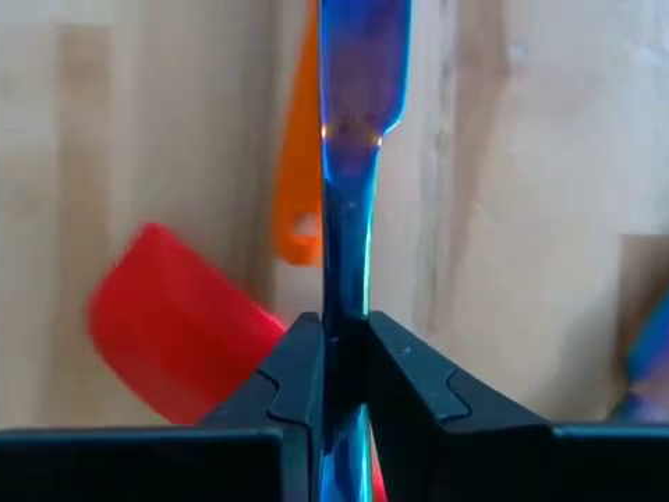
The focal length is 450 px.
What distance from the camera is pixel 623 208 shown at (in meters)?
0.118

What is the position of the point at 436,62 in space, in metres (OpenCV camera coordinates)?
(0.025, -0.047, 0.115)

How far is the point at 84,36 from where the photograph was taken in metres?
0.113

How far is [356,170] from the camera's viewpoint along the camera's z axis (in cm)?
9.4

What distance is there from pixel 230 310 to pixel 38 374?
6.0cm

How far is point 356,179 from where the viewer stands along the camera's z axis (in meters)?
0.094

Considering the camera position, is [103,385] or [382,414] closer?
[382,414]

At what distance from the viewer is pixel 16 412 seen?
12.0cm

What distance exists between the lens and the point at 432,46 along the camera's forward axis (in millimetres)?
114

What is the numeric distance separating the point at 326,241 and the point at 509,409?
47mm

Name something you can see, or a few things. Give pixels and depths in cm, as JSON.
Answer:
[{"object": "slim iridescent blue-purple utensil handle", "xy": [349, 155], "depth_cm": 9.3}]

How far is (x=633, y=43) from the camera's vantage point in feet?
0.378

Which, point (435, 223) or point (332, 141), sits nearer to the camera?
point (332, 141)

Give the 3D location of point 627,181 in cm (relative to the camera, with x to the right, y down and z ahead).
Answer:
(7.3, -1.7, 11.7)

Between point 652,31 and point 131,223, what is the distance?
140 millimetres

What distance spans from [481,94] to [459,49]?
0.041 ft

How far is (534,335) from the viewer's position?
0.119 metres
